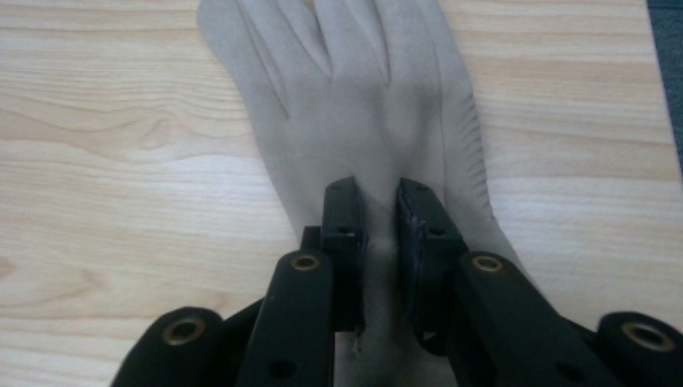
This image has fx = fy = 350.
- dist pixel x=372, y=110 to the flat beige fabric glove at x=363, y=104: 4 mm
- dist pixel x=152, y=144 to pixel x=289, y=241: 72 mm
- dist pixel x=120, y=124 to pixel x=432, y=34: 130 mm
